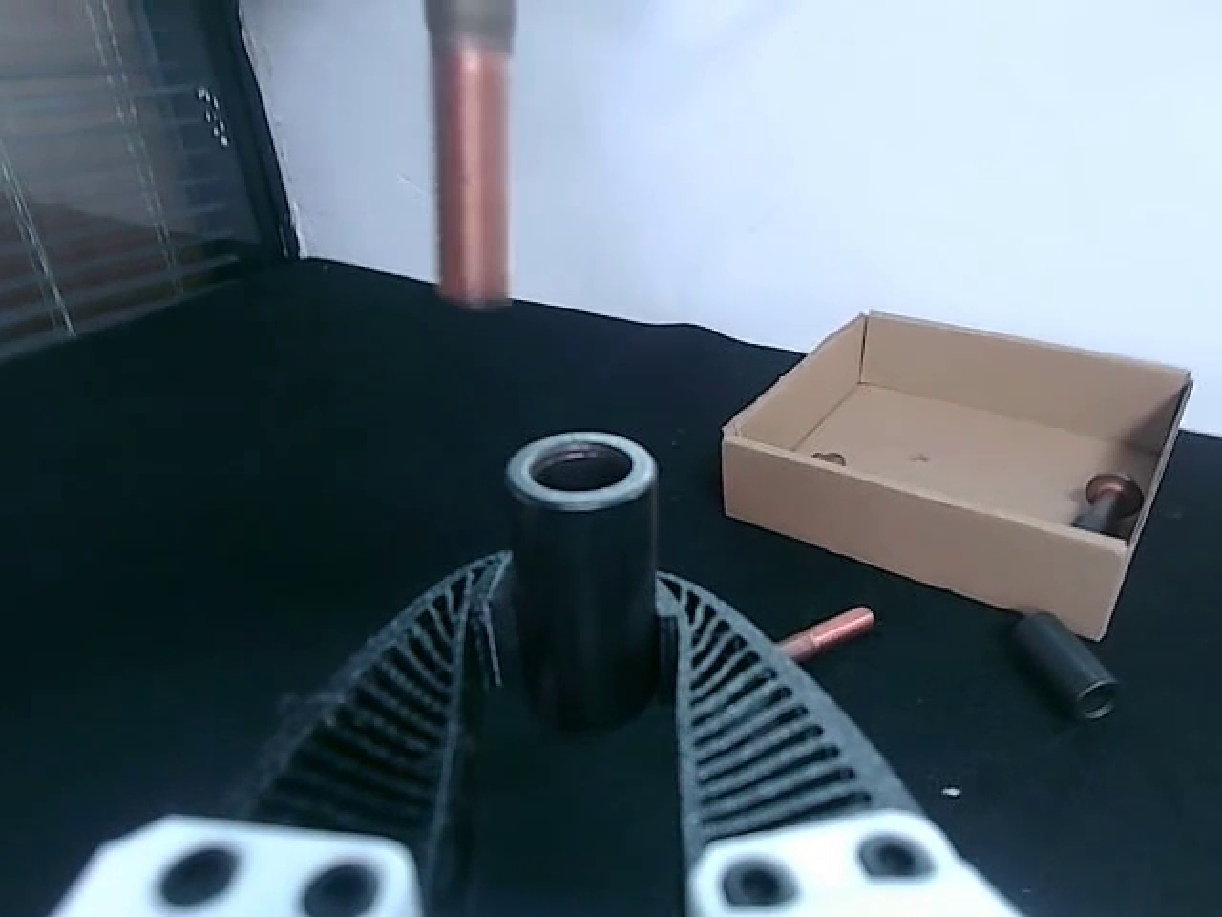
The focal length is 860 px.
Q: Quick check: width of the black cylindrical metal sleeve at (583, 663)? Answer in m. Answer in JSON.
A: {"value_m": 0.019}
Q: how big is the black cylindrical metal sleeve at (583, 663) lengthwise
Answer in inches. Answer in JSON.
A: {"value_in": 1.6}
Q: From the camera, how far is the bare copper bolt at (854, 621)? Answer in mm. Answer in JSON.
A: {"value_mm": 313}
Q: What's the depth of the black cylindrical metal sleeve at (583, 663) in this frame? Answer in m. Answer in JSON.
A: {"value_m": 0.116}
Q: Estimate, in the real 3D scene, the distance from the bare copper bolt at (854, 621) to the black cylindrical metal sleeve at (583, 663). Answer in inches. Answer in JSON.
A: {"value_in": 8.6}
